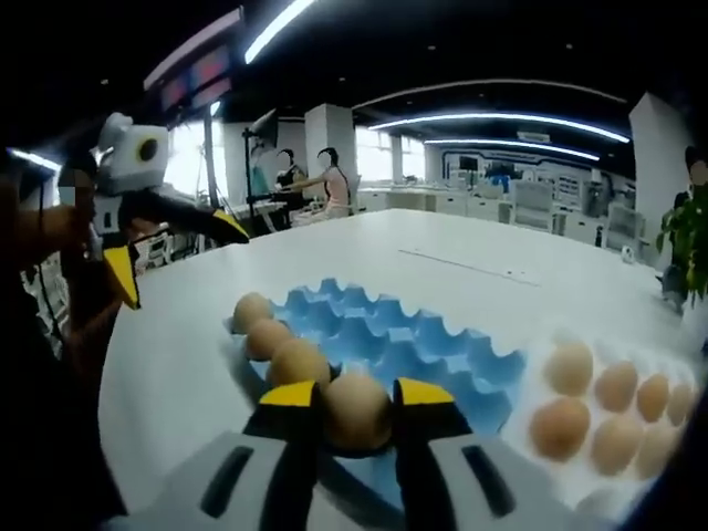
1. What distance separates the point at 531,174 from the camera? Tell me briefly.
About 4.74 m.
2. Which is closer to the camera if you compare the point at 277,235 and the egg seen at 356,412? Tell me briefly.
Looks like the egg seen at 356,412.
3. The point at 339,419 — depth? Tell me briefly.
0.09 m, roughly.
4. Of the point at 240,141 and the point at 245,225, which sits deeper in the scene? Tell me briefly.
The point at 240,141 sits farther back.
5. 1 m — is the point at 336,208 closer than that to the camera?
No
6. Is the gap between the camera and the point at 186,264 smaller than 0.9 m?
Yes
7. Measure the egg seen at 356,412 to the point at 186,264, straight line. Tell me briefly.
About 0.60 m apart.
